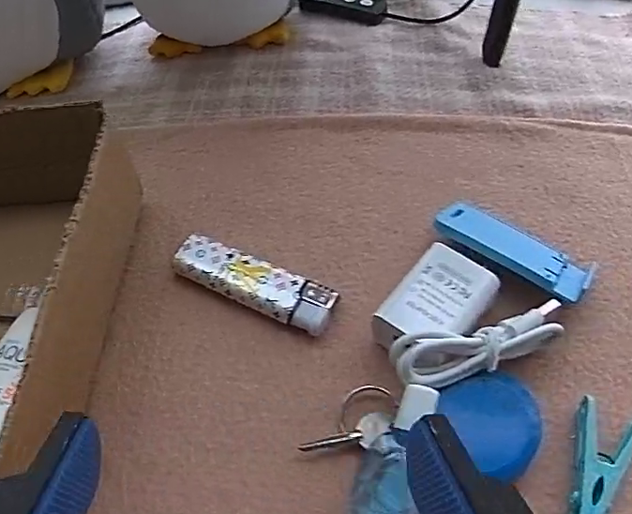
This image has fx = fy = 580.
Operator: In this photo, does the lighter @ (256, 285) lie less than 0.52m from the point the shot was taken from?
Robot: yes
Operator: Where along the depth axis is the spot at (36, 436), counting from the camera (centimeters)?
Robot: 18.5cm
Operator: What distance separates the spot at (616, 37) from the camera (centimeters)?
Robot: 38.4cm
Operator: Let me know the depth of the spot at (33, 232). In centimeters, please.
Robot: 29.9cm
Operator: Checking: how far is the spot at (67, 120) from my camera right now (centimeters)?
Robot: 27.0cm
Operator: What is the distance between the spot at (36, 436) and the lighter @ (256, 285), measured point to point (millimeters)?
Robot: 117mm
